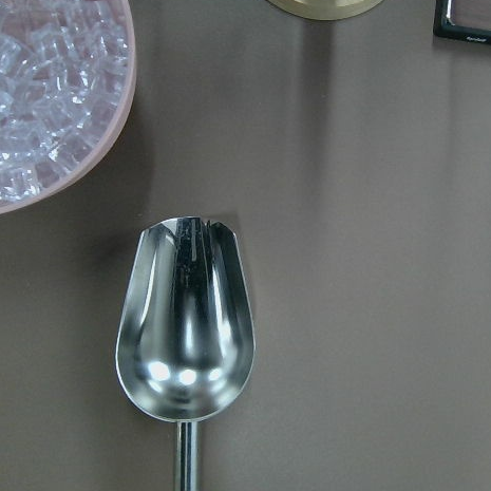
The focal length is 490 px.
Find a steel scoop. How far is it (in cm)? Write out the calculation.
Position in the image: (185, 323)
Endpoints: (116, 344), (253, 363)
Apparent size = sqrt((253 - 116)^2 + (363 - 344)^2) = 138 px
True size: about 9.7 cm
Distance from the camera = focal length * true size / apparent size = 490 * 9.7 / 138 = 34.4 cm
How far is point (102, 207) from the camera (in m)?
0.376
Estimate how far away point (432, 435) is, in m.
0.405
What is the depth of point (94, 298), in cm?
37.7
